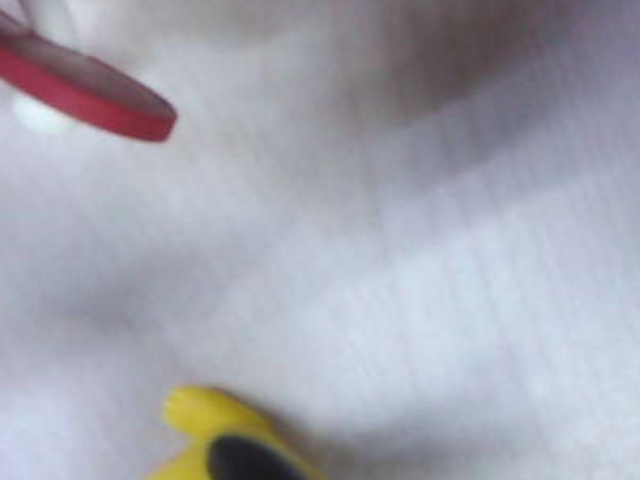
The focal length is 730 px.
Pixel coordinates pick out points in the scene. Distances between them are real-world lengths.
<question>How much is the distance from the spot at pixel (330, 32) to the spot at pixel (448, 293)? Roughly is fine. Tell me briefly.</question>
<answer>About 2 inches.</answer>
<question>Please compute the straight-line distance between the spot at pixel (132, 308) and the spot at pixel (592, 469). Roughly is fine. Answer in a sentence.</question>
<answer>It's about 3 inches.</answer>
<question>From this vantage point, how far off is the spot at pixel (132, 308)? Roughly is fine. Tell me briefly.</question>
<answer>Somewhere near 5 inches.</answer>
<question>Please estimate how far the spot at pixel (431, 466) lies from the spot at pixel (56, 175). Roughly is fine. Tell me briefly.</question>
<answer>roughly 3 inches</answer>
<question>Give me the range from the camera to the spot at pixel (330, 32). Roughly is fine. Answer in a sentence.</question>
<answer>That's 5 inches.</answer>
